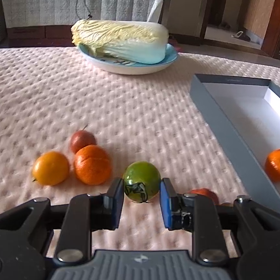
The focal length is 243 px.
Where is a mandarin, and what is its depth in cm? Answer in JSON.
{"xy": [279, 165], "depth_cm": 24.5}
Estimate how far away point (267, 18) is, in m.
2.541
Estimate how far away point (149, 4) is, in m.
1.576
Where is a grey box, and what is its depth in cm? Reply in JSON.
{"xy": [224, 118], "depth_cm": 29.5}
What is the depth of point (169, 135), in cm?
31.6
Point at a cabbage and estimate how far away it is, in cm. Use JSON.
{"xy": [122, 40], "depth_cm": 43.7}
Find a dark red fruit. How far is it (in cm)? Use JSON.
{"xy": [82, 140], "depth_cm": 25.0}
